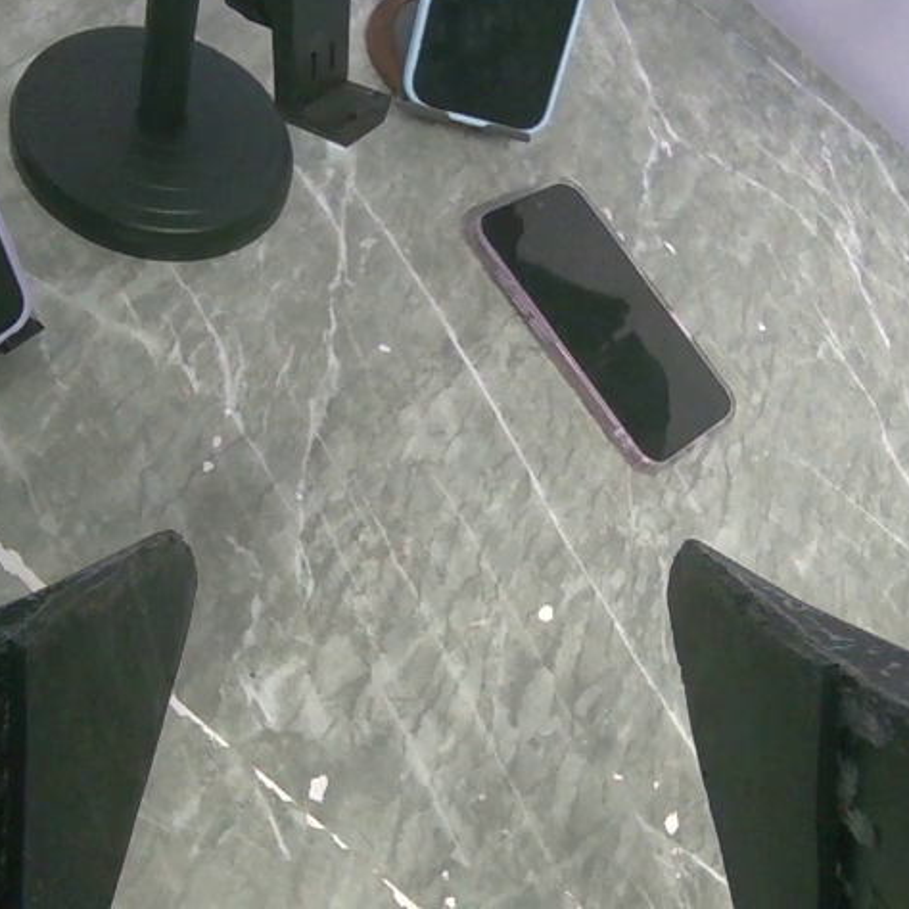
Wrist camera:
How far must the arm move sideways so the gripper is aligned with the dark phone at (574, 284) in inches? Right 2 inches.
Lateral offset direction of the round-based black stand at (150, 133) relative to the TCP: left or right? Left.
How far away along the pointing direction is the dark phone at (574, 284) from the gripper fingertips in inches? ~9 inches.
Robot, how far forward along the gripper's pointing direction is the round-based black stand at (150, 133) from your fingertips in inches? ~9 inches.
